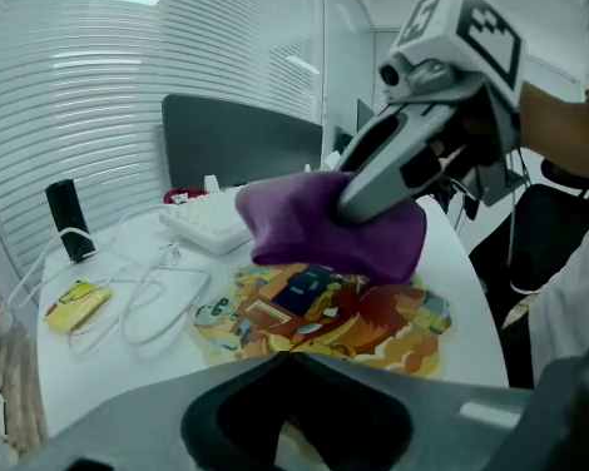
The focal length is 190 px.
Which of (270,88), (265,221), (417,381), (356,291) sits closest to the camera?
(417,381)

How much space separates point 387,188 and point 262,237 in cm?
7.9

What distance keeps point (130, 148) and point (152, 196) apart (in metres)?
0.119

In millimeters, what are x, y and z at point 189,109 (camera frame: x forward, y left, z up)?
(365, 232, 293)

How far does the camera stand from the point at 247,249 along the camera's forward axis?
0.764 feet

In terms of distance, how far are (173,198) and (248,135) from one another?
1.037 feet

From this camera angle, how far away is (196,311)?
134 millimetres

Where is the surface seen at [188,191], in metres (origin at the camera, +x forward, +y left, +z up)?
(0.371, 0.222, 0.099)

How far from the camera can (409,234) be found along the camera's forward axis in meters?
0.134

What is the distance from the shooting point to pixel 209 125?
1.382ft

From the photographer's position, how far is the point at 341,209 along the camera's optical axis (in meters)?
0.123

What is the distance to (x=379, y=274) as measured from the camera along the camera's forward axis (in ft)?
0.431

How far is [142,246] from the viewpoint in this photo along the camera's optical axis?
232 mm

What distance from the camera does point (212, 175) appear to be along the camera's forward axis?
1.533 ft

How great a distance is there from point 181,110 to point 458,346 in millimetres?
577

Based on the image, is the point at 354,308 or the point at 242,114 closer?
the point at 354,308

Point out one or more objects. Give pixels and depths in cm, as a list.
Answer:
- purple cloth (320, 231): 12.0 cm

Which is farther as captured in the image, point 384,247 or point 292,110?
point 292,110
